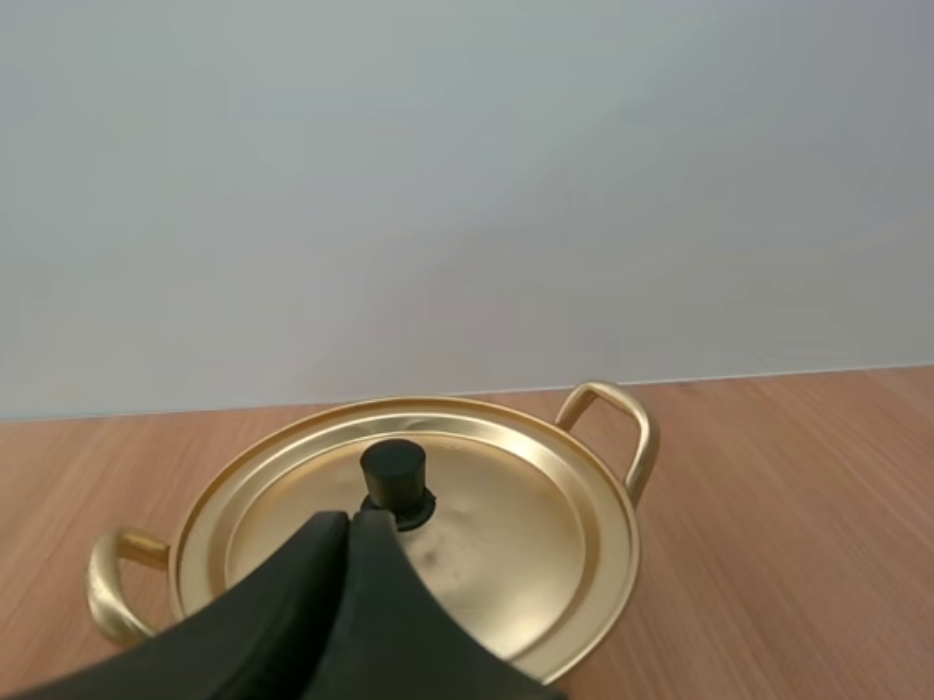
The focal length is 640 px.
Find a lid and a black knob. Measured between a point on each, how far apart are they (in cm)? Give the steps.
Lid: at (525, 548), depth ≈ 22.4 cm
Black knob: at (395, 463), depth ≈ 22.3 cm
Difference in the image plane ≈ 5.5 cm
Depth difference = 22.4 - 22.3 = 0.1 cm
Distance = sqrt(difference in the image plane^2 + depth difference^2) = sqrt(5.5^2 + 0.1^2) = 5.5 cm
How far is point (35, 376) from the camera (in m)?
0.428
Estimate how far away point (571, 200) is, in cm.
38.4
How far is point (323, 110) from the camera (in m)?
0.351
